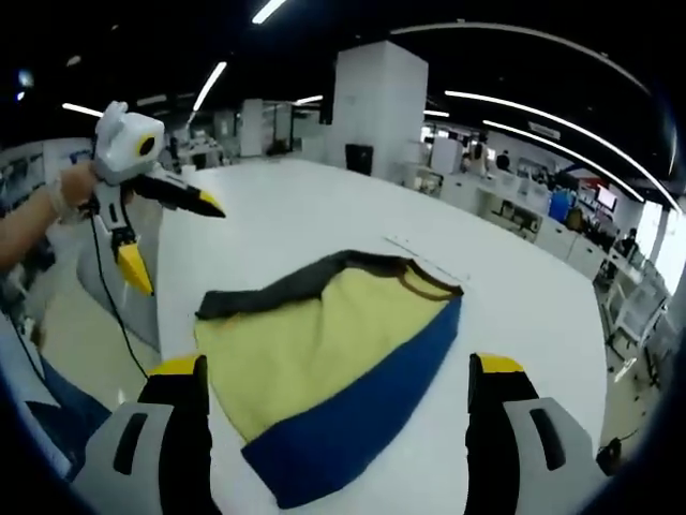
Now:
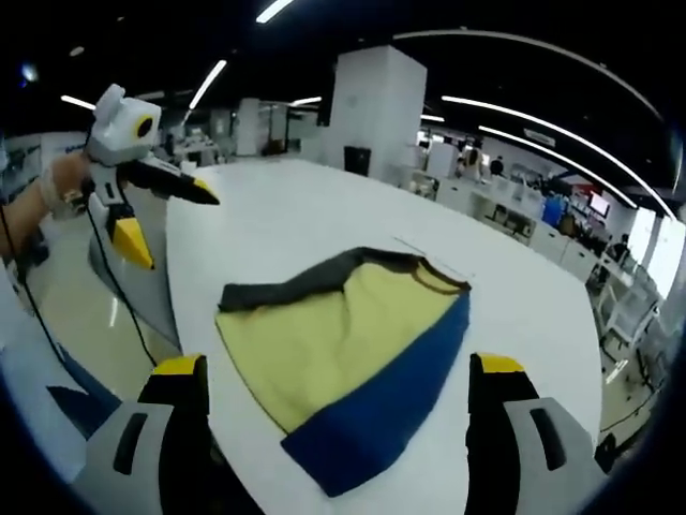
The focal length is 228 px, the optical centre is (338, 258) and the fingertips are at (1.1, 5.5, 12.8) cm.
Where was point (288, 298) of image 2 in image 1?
[264, 306]
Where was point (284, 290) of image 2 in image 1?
[260, 297]
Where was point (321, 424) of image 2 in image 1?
[282, 434]
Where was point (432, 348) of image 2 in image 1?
[414, 357]
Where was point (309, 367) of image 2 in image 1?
[277, 377]
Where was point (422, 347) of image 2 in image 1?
[403, 356]
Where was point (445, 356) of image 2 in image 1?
[428, 366]
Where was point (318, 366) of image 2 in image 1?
[287, 376]
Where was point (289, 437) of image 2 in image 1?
[249, 446]
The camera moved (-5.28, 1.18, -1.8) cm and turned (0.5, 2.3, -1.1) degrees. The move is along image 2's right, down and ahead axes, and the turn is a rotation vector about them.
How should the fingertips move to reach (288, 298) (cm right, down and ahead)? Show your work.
Same point in image 1: (264, 306)
Lens distortion: too large to triangulate
Depth by eye ≈ 35.7 cm
Right of the camera ≈ -7.9 cm
Down from the camera ≈ 6.5 cm
Offset = (right, down, depth) - fingertips = (-7.9, 6.5, 35.7) - (1.1, 5.5, 12.8) = (-9.0, 1.0, 22.9) cm
Would the fingertips close on that exact spot? no
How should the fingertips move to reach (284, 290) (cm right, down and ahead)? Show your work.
Same point in image 1: (260, 297)
Lens distortion: too large to triangulate
Depth by eye ≈ 36.8 cm
Right of the camera ≈ -8.9 cm
Down from the camera ≈ 5.3 cm
Offset = (right, down, depth) - fingertips = (-8.9, 5.3, 36.8) - (1.1, 5.5, 12.8) = (-10.0, -0.2, 24.0) cm
Would the fingertips close on that exact spot? no
